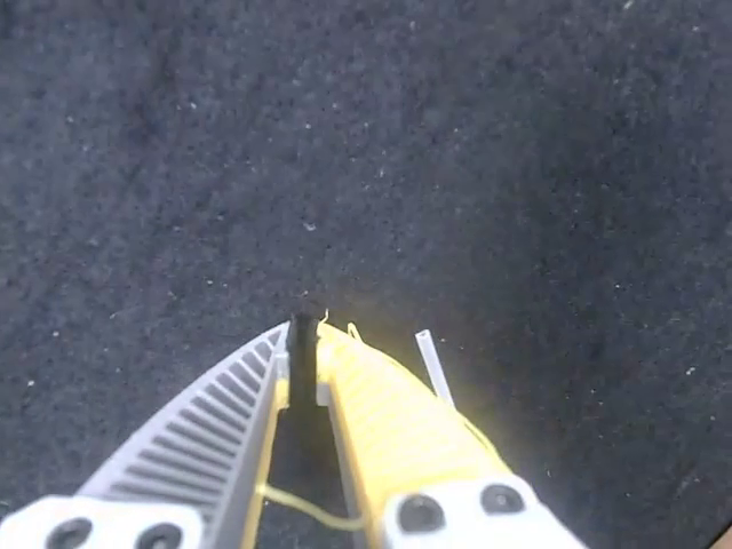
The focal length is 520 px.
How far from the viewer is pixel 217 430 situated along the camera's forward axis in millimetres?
93

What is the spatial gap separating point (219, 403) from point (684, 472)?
0.123 metres

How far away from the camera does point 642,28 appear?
0.124 meters

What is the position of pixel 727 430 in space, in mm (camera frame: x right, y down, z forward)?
(98, 43, 136)

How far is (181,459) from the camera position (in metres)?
0.086

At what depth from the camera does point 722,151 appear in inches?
5.04

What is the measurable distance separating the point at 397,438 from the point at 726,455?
105mm

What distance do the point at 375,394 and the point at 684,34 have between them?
114 mm

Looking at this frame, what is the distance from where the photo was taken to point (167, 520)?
7.1cm

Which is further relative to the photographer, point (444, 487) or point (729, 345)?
point (729, 345)

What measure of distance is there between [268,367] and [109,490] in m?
0.037

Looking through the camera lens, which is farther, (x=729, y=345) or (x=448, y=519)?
(x=729, y=345)

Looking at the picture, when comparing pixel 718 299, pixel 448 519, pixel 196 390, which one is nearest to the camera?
pixel 448 519

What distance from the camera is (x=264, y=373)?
0.108 m

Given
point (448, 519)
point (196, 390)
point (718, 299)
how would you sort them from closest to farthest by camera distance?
point (448, 519) → point (196, 390) → point (718, 299)

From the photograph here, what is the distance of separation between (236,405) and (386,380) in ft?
0.097

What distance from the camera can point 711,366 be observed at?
0.133 meters

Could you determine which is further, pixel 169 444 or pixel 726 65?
pixel 726 65

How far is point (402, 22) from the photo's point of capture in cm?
12.1

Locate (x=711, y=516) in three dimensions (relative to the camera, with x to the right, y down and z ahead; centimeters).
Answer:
(10.1, 7.0, 14.4)

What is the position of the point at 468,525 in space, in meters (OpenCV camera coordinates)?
(0.016, 0.036, 0.073)

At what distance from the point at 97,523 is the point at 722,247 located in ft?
0.476

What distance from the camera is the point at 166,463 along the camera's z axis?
85 mm
